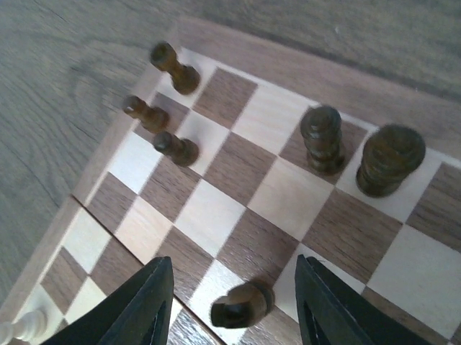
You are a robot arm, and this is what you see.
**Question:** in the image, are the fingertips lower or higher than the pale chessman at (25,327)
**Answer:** Higher

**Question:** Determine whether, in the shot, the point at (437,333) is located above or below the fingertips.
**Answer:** Below

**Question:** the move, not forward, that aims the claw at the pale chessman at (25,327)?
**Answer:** Left by 12.3 centimetres, then down by 8.2 centimetres

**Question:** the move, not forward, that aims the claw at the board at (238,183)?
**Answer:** Right by 0.2 centimetres, then up by 0.5 centimetres

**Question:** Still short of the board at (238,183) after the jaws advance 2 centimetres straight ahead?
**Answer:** Yep

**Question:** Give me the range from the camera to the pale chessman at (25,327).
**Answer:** 16.5 centimetres

